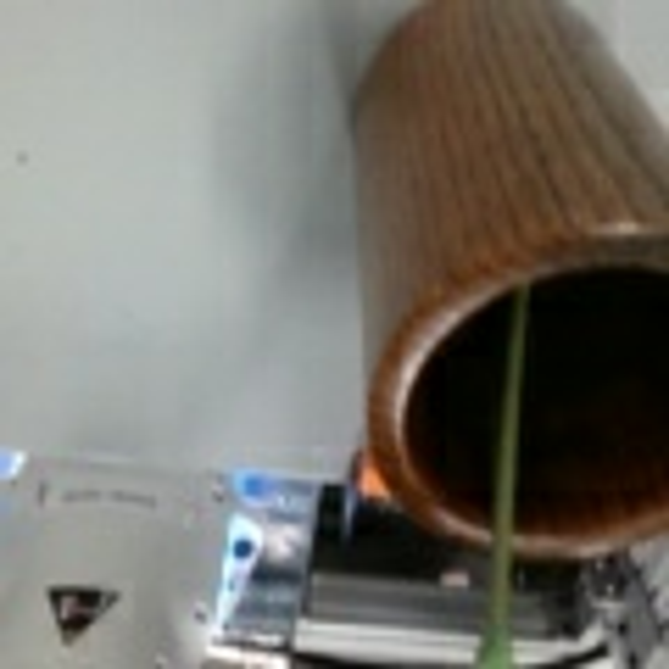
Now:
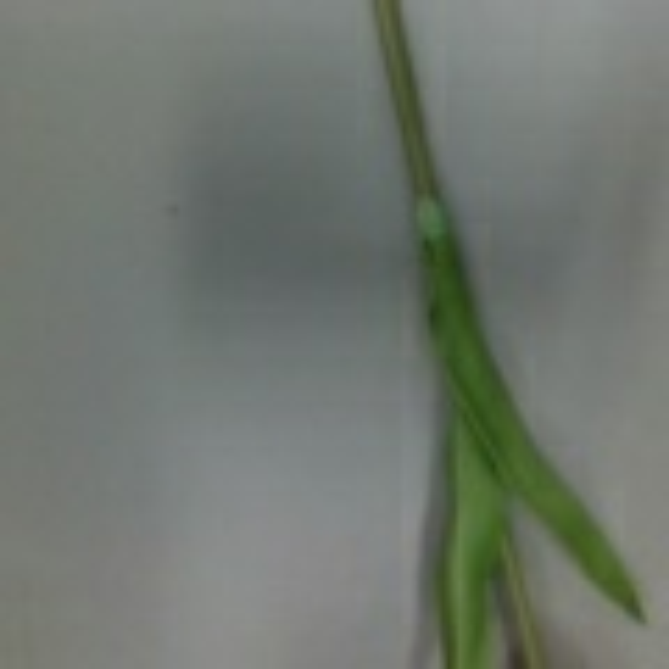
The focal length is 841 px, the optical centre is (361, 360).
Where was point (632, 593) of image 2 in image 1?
out of view
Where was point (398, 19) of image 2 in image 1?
out of view
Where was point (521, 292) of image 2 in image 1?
out of view
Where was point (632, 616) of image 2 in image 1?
out of view
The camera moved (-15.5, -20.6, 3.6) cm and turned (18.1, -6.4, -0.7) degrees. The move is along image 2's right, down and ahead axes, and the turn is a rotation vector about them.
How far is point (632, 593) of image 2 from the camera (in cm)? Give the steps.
In image 1: out of view, so can't triangulate
Depth by eye ≈ 21.5 cm
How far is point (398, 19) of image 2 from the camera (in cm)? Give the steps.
In image 1: out of view, so can't triangulate
Depth by eye ≈ 17.7 cm
